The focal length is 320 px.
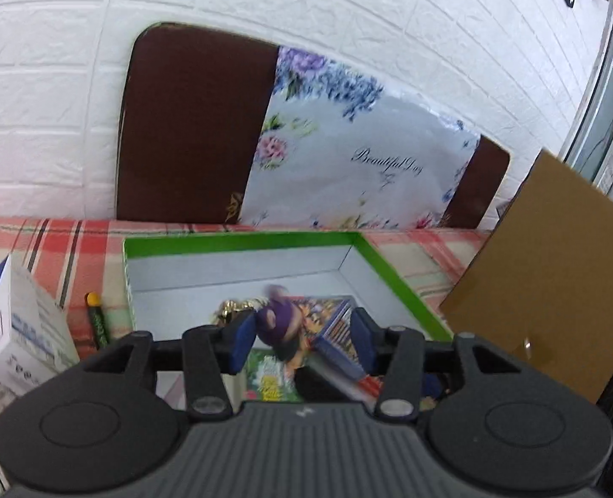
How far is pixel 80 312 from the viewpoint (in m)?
0.234

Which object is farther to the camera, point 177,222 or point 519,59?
point 519,59

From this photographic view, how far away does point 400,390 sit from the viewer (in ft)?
0.220

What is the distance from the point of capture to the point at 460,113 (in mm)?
540

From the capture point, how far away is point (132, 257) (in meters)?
0.250

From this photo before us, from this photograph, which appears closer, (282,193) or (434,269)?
(282,193)

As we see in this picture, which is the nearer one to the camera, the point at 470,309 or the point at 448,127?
the point at 470,309

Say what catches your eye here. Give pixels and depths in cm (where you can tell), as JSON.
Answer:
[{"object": "box", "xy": [243, 243], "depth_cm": 31.1}, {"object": "white carton", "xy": [23, 327]}, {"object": "checked cloth", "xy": [56, 246], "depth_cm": 27.8}, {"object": "brown cardboard", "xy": [564, 271], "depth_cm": 26.1}]

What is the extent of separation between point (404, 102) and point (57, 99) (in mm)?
481

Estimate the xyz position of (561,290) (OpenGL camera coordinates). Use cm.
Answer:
(28.1, -4.8, -26.2)

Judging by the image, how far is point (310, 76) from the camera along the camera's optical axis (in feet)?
1.156

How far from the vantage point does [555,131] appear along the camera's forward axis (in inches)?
31.12

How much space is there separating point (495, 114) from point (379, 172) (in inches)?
14.56

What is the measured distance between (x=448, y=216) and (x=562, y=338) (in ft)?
1.593

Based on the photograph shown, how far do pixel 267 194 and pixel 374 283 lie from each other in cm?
19.1

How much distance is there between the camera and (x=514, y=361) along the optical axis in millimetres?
73

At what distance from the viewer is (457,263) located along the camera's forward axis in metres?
0.577

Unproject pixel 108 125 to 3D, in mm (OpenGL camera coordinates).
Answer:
(-231, 143, -297)
